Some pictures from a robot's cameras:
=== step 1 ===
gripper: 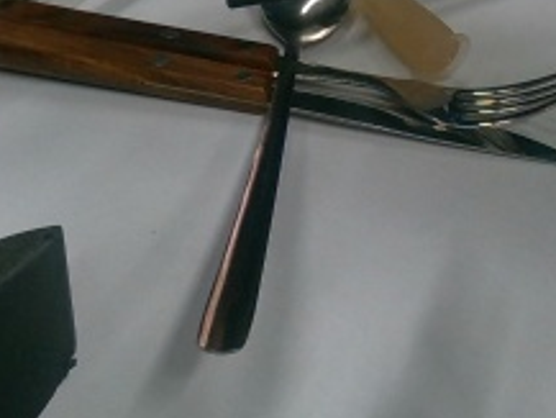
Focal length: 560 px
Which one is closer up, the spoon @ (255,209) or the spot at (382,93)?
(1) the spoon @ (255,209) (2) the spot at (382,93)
1

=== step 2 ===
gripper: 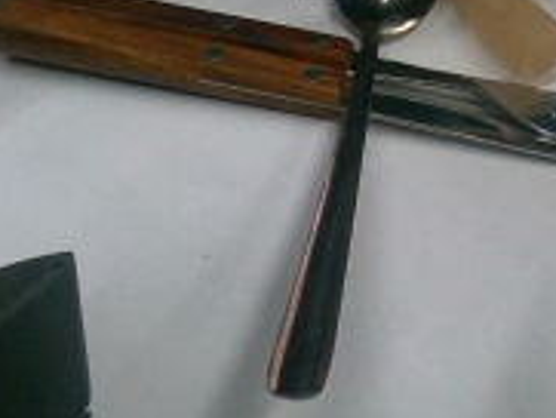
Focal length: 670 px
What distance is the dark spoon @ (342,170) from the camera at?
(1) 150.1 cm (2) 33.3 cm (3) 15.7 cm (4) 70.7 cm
3

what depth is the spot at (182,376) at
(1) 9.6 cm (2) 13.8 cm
2

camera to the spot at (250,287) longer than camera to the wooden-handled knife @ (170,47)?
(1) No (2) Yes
1

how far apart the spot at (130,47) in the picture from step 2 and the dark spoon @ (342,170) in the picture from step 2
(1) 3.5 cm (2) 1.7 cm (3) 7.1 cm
3

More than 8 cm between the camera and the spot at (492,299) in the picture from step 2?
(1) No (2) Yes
2

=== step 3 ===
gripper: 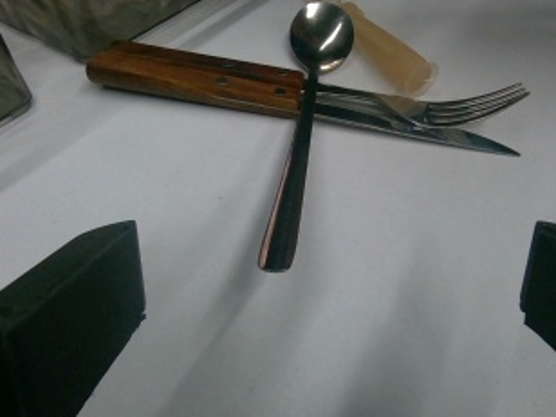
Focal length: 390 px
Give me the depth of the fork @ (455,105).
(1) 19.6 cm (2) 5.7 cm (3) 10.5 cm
1

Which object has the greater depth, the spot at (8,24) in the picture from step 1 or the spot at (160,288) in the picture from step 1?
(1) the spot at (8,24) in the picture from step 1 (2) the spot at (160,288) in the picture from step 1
1

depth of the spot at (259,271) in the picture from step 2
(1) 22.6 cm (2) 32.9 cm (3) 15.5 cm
3

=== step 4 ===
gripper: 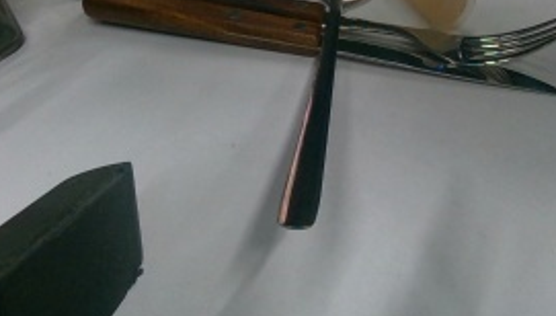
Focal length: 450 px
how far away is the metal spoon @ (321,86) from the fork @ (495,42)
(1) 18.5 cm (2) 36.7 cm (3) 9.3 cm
3

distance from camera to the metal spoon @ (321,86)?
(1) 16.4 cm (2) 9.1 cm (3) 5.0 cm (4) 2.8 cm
1

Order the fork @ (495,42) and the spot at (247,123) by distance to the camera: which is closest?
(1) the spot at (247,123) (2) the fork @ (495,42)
1

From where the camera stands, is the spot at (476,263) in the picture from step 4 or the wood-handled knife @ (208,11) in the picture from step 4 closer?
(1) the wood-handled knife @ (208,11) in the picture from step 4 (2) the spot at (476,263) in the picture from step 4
2

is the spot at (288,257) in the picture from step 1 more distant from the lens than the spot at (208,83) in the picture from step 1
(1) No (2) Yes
1

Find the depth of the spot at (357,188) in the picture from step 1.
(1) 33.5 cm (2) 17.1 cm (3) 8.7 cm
2

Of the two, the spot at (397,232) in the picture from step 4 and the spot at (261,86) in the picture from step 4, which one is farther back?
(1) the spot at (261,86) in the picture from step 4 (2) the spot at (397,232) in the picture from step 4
1

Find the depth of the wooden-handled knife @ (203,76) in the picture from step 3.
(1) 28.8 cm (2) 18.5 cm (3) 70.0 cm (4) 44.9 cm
2

